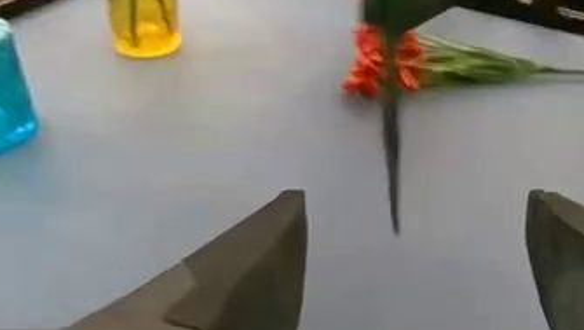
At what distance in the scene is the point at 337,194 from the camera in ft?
1.329

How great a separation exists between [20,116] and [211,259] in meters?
0.415

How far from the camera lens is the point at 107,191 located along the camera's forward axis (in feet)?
1.346

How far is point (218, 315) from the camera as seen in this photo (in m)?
0.065

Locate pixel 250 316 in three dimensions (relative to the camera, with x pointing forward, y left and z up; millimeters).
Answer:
(74, 5, -19)

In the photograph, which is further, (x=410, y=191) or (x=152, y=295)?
(x=410, y=191)

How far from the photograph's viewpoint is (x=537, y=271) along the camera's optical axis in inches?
3.84

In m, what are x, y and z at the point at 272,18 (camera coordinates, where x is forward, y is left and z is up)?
(0.624, 0.020, 0.163)

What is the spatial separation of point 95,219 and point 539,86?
1.333ft

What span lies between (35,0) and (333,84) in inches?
13.62

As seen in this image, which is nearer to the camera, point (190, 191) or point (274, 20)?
point (190, 191)

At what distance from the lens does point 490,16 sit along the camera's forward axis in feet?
2.109

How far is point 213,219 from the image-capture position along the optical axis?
38.8 cm

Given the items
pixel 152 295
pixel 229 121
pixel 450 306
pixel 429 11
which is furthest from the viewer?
pixel 229 121

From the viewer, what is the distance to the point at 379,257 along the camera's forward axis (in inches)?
14.20

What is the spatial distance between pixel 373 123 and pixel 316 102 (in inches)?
2.23

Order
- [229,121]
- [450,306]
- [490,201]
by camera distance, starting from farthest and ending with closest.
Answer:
1. [229,121]
2. [490,201]
3. [450,306]

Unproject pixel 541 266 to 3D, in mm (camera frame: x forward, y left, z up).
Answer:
(96, -44, -18)

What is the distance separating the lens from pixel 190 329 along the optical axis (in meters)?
0.062

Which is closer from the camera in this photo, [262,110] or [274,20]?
[262,110]

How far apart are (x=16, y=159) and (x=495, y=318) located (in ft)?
1.140

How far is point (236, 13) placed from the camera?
63.4cm

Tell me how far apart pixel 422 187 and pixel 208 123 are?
0.182m
